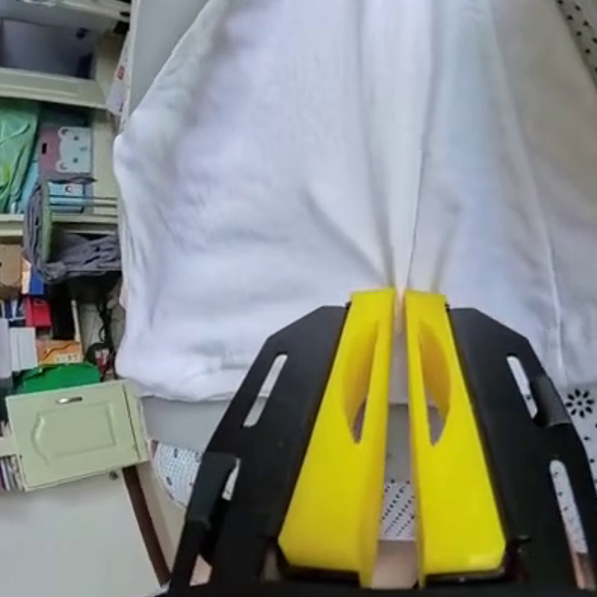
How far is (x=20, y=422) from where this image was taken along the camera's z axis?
1.687 metres

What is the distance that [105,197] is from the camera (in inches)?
82.92

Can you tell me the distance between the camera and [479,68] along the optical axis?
0.168 metres

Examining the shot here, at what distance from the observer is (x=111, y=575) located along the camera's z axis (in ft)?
7.105

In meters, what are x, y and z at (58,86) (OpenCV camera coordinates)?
(-1.268, -1.044, 1.913)

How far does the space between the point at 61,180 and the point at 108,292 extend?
2.110ft

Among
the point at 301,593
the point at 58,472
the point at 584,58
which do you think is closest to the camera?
the point at 301,593

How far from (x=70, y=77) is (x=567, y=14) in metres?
2.516

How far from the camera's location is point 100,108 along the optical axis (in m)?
1.987

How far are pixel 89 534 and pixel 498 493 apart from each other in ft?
9.232

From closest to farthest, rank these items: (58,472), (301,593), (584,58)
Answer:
1. (301,593)
2. (584,58)
3. (58,472)

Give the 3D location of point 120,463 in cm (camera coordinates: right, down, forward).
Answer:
(-87.1, 75.3, 190.0)

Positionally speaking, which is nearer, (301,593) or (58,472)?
(301,593)

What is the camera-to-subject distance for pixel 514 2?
0.153 meters

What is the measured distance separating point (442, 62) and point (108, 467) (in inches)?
84.25

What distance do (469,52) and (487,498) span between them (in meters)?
0.191

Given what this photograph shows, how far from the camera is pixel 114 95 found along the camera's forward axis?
1827 mm

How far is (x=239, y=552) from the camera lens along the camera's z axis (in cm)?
6.2

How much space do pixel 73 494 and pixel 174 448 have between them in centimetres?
236.5

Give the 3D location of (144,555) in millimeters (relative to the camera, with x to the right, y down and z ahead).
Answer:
(-1019, 1530, 2328)

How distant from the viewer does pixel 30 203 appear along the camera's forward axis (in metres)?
1.518
